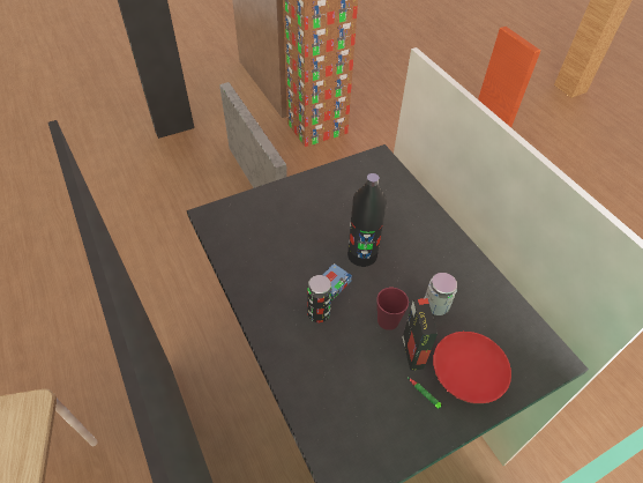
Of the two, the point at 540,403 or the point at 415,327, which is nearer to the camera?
the point at 415,327

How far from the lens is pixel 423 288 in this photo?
1.42 m

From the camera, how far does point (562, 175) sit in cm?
121.5

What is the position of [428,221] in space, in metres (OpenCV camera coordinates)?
(0.337, -0.063, 1.580)

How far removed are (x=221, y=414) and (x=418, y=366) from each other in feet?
3.72

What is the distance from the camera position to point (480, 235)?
157.9 centimetres

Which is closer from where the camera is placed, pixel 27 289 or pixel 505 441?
pixel 505 441

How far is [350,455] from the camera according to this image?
44.48 inches

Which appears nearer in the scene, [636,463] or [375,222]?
[375,222]

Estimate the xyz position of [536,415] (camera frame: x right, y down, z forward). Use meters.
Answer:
(0.704, 0.569, 1.652)

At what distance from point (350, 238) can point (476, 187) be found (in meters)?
0.43

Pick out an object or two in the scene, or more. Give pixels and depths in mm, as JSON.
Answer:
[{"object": "jar", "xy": [319, 298], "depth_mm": 1246}, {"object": "cup", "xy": [391, 304], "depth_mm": 1341}, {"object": "box", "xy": [337, 279], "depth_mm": 1400}]

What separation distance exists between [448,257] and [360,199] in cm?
37.9

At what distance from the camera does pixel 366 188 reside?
1265mm

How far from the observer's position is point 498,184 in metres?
1.42

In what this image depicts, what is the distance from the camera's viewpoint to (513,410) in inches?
47.29

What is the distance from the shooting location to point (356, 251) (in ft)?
4.66

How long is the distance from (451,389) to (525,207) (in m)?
0.53
